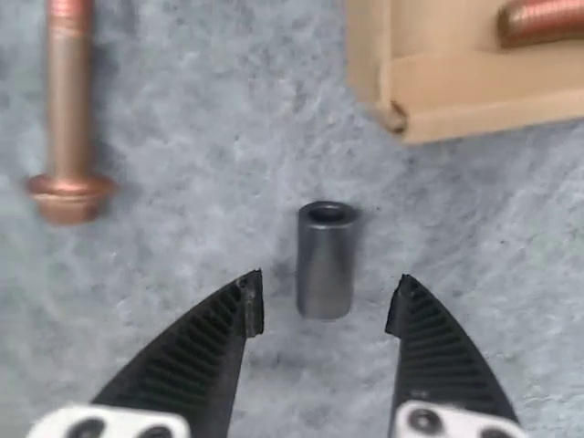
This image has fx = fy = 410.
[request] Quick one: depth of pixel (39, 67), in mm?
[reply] roughly 102 millimeters
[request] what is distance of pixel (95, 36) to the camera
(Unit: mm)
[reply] roughly 102 millimeters
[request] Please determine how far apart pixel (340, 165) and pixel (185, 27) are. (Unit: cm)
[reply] roughly 5.9 centimeters
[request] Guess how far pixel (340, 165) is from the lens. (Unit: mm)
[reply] roughly 132 millimeters
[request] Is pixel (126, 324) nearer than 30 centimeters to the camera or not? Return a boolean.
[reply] true
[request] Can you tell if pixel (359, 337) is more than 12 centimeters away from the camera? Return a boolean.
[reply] true
